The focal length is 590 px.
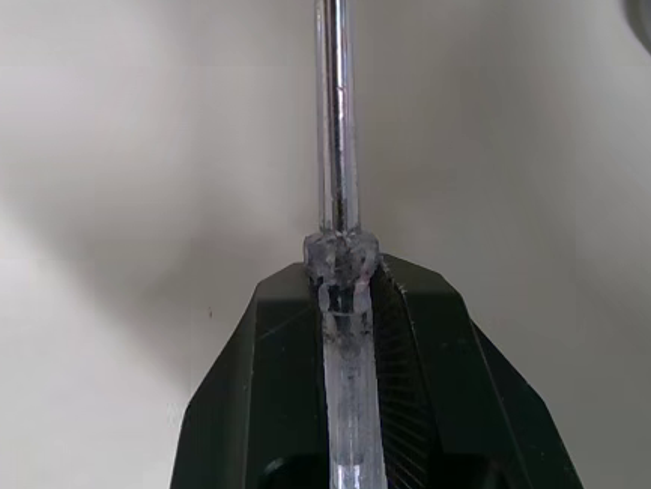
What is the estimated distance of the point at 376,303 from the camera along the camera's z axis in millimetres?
91

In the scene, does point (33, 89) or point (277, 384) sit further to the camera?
point (33, 89)

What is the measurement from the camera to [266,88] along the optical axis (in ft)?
0.321

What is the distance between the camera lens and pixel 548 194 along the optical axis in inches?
4.24

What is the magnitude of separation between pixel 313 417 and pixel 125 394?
0.165 ft

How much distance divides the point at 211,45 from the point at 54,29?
2.6cm

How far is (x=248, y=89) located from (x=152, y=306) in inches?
1.57

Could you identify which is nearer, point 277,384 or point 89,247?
point 277,384

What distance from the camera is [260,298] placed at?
0.078 metres

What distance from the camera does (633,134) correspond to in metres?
0.111

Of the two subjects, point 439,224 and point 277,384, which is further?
point 439,224

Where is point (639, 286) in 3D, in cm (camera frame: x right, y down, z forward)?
(5.8, 0.8, 11.2)

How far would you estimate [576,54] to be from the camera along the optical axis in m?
0.108

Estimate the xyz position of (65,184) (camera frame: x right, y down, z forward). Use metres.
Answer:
(-0.043, -0.010, 0.095)

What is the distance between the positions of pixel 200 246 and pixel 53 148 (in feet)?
0.096

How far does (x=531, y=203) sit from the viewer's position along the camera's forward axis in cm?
10.7

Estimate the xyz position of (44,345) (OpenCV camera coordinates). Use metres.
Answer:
(-0.047, 0.017, 0.097)

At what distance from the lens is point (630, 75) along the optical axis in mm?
110

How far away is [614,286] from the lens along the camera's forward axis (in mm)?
111

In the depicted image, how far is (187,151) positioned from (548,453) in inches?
2.71
